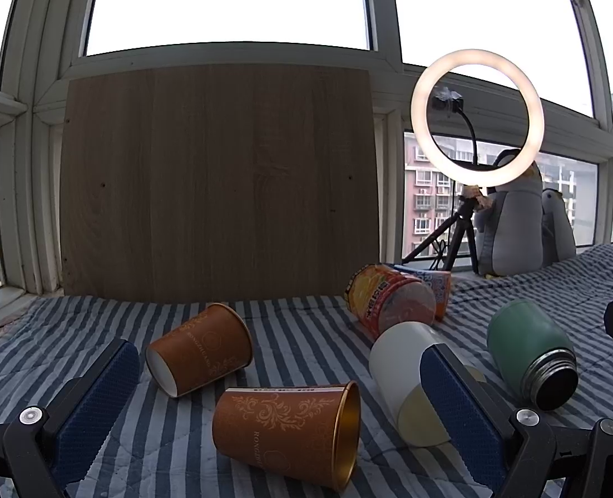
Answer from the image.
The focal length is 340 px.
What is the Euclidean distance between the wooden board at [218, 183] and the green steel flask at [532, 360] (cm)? About 46.7 centimeters.
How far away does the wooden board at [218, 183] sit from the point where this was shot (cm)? About 50.5 centimeters.
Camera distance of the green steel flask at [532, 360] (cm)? About 23.0 centimeters.
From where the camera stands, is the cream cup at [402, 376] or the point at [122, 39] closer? The cream cup at [402, 376].
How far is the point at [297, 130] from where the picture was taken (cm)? About 52.4 centimeters.
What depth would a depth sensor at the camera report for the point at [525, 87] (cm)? About 44.0 centimeters.
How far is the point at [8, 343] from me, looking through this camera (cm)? About 29.0 centimeters.
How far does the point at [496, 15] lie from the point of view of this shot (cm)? About 64.8 centimeters.
